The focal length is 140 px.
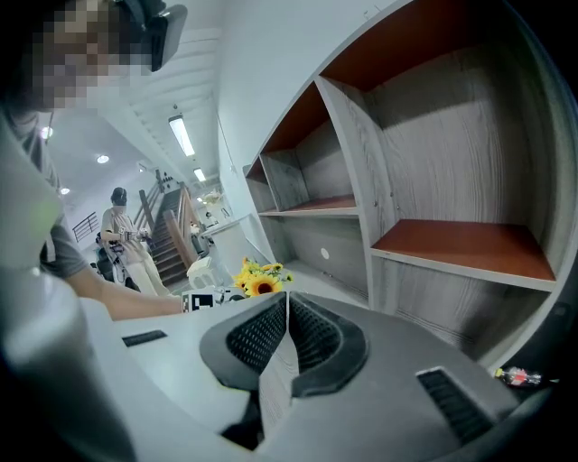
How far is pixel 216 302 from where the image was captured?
0.27 metres

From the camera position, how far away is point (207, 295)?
10.52 inches

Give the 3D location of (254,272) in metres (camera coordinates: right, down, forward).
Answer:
(-0.103, 0.120, 0.377)

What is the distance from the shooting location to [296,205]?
346mm

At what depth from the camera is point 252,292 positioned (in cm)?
33.6

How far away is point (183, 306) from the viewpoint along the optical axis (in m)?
0.24

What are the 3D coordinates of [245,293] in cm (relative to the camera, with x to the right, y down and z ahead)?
(-12.1, 17.1, 34.0)

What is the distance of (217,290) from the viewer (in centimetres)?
29.8

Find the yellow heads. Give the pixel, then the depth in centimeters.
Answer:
(257, 282), 35.4 centimeters

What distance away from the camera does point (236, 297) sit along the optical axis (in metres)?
0.33

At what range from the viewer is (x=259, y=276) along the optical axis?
36.1 centimetres
